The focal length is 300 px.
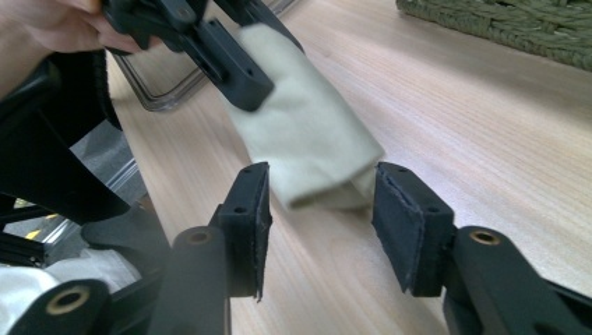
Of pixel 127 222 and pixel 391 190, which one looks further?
pixel 127 222

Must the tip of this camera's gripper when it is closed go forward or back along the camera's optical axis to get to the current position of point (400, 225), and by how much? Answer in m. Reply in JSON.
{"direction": "back", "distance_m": 0.034}

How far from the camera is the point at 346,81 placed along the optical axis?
0.597 ft

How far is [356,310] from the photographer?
4.75 inches

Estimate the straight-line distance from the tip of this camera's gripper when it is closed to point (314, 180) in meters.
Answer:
0.015

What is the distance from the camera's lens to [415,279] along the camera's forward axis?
2.85 inches

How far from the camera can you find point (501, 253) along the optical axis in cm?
6.0

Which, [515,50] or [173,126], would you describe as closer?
[515,50]

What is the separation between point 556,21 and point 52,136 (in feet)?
1.530

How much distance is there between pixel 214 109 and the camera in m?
0.219

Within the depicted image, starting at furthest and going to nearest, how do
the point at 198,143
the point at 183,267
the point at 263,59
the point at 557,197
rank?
the point at 198,143
the point at 263,59
the point at 557,197
the point at 183,267

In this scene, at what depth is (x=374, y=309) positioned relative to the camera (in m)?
0.118

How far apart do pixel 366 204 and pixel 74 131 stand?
1.599 m

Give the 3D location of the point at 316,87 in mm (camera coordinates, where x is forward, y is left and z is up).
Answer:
(136, -10, 36)

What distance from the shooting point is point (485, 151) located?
13.0 centimetres

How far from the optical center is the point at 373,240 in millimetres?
131

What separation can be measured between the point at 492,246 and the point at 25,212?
1645 millimetres

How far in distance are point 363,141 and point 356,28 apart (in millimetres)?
125

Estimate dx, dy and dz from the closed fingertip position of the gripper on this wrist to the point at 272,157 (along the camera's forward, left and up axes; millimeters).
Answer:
(24, 19, 13)

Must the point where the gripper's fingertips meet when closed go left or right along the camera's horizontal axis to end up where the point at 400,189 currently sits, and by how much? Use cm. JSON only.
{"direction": "right", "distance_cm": 1.9}

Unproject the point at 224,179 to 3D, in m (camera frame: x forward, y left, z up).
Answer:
(0.183, 0.043, -0.007)

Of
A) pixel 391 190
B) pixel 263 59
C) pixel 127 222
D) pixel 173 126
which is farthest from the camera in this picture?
pixel 127 222

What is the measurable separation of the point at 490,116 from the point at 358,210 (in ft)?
0.242

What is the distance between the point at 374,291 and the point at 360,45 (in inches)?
5.76

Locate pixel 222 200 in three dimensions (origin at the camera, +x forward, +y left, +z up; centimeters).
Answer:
(17.5, 4.2, -1.9)

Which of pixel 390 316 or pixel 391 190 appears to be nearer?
pixel 391 190

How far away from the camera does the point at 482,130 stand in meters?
0.135
